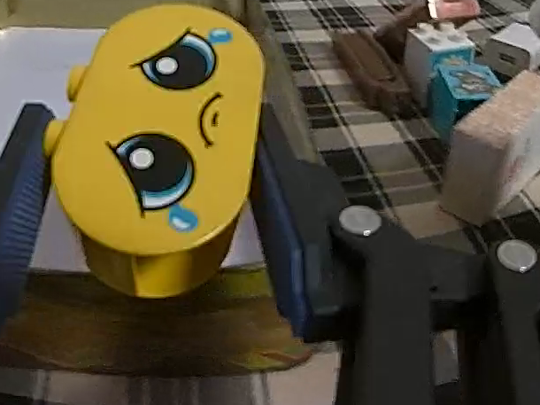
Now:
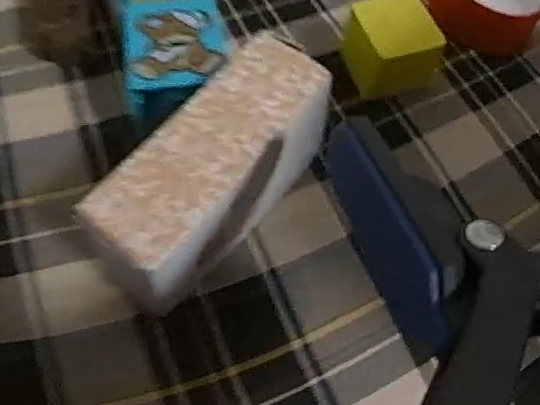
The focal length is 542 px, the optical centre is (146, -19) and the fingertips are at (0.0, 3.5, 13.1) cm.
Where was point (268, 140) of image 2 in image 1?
[538, 107]
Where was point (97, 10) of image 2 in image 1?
[407, 81]
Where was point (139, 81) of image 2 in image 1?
[458, 95]
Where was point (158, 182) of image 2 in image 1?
[492, 118]
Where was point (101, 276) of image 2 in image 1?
[437, 209]
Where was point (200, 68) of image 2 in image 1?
[491, 91]
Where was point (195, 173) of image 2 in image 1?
[509, 116]
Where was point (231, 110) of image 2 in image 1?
[517, 95]
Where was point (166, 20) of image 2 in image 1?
[465, 73]
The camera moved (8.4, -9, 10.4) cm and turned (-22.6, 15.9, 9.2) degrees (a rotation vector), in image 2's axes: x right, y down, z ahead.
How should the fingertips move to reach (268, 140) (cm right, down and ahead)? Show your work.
Same point in image 1: (538, 107)
Lens distortion: significant, but it mostly cancels in the depth
Without the rotation = (538, 107) rotated by (22.6, -15.9, -9.2) degrees = (341, -158)
Shift in y = -158 − 140 = -298 px
Pixels from centre = -158 − (-19) = -139 px
Depth = (focal length × move down − pixels from centre × move ahead) / shift = (542 × (-9) − (-139) × 10.4) / (-298) = (-4878 − (-1445.6)) / (-298) = -3432.4 / (-298) = 11.5 cm
Right of the camera ≈ 2.7 cm
Down from the camera ≈ 3.5 cm
From the fingertips = (right, down, depth) − fingertips = (2.7, 3.5, 11.5) − (0.0, 3.5, 13.1) = (2.7, 0.0, -1.6) cm
If I closed now, would that point be between the fingertips? maybe
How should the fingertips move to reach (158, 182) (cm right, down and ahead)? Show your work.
Same point in image 1: (492, 118)
Lens distortion: significant, but it mostly cancels in the depth
Without the rotation = (492, 118) rotated by (22.6, -15.9, -9.2) degrees = (306, -142)
Shift in y = -142 − 182 = -324 px
Pixels from centre = -142 − (-19) = -123 px
Depth = (focal length × move down − pixels from centre × move ahead) / shift = (542 × (-9) − (-123) × 10.4) / (-324) = (-4878 − (-1279.2)) / (-324) = -3598.8 / (-324) = 11.1 cm
Right of the camera ≈ 0.3 cm
Down from the camera ≈ 4.3 cm
From the fingertips = (right, down, depth) − fingertips = (0.3, 4.3, 11.1) − (0.0, 3.5, 13.1) = (0.3, 0.8, -2.0) cm
If I closed now, would that point be between the fingertips? yes
